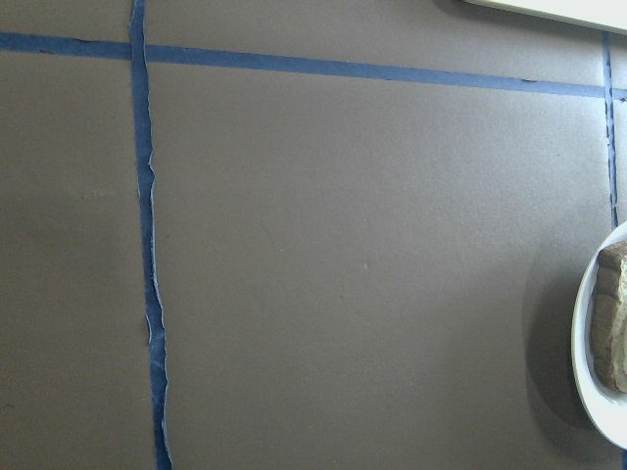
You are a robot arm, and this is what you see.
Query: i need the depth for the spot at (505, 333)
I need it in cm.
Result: Around 37 cm.
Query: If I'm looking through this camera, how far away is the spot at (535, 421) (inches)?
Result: Around 15 in.
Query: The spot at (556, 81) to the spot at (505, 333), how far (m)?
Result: Around 0.22 m.
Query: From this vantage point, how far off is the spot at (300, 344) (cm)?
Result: Around 30 cm.
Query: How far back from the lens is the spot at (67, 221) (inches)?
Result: Around 10 in.
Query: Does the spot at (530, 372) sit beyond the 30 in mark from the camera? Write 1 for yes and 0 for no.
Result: 0
